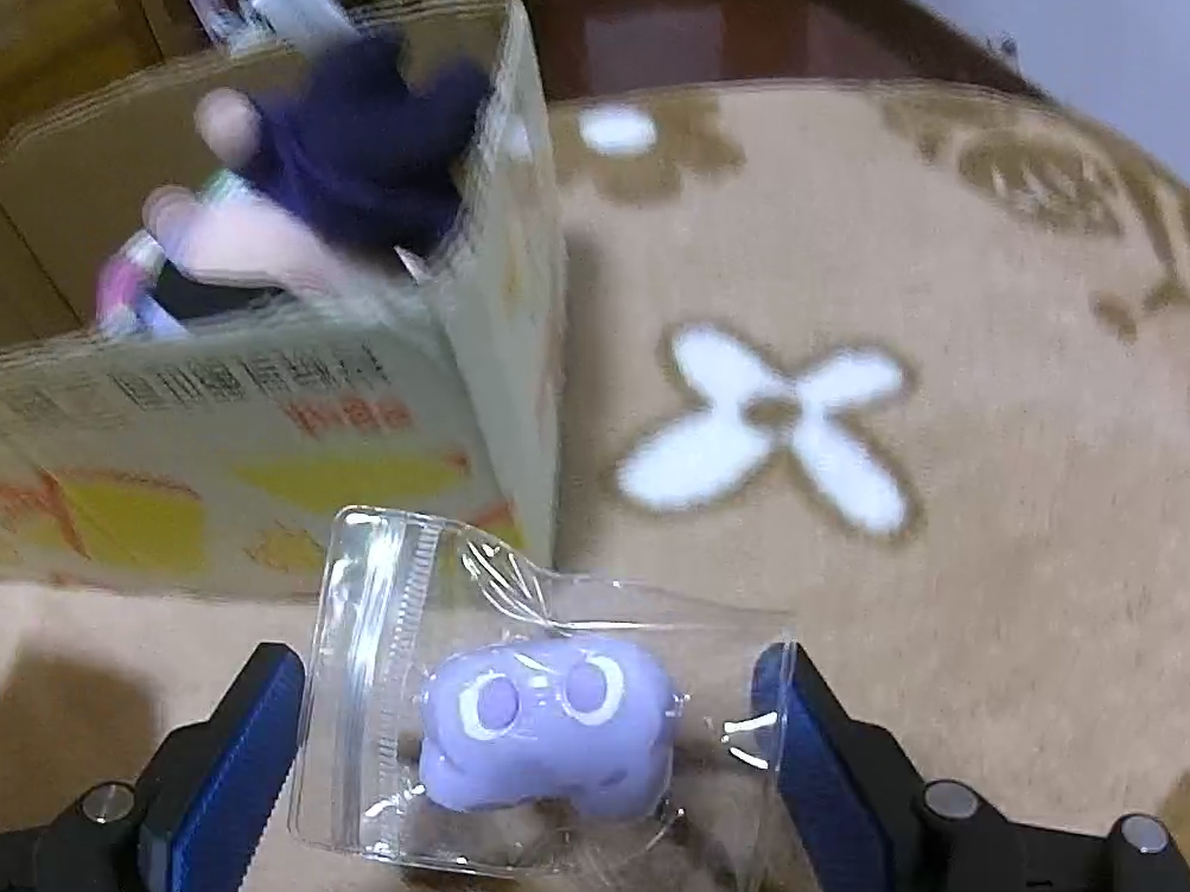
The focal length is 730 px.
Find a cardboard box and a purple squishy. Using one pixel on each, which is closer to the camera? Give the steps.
Cardboard box: at (42, 448), depth ~ 14.9 cm
Purple squishy: at (542, 715), depth ~ 10.2 cm
Depths: 10.2 < 14.9
Closer to the camera: purple squishy
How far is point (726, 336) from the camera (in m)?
0.237
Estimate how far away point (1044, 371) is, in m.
0.202
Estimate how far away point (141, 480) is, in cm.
15.8
